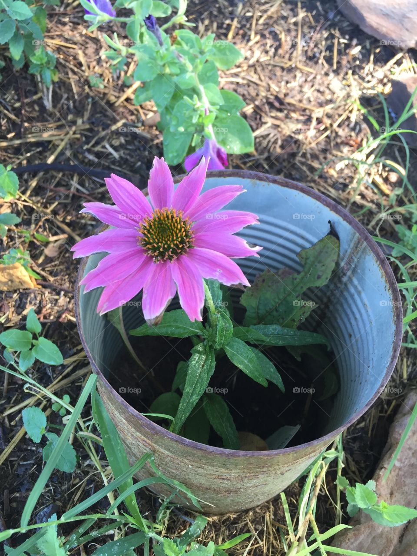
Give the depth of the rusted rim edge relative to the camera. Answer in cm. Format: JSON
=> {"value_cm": 35.7}
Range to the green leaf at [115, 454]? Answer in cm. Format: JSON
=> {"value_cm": 34.2}
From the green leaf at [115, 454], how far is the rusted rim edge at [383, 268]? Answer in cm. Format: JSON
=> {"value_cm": 16.0}
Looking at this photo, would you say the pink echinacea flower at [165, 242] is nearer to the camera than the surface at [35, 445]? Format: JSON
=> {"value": true}
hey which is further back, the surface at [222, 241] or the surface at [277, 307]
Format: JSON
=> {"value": "surface at [277, 307]"}
